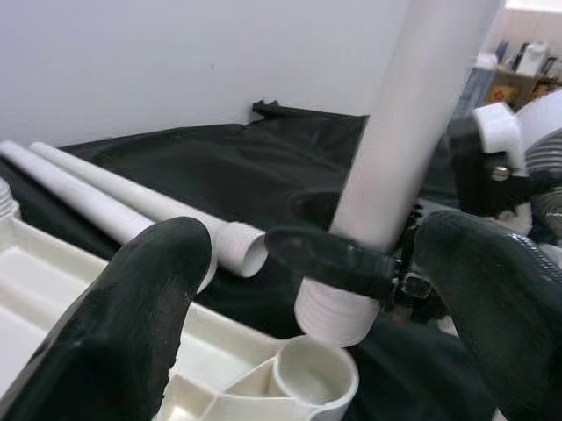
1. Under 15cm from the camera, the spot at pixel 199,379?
nope
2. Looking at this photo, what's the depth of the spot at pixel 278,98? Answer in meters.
0.904m
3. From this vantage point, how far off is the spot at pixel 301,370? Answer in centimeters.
24.9cm
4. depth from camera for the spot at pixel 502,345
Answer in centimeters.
6.7cm
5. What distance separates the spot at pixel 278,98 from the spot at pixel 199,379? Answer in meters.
0.781m
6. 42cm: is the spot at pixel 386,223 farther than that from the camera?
nope
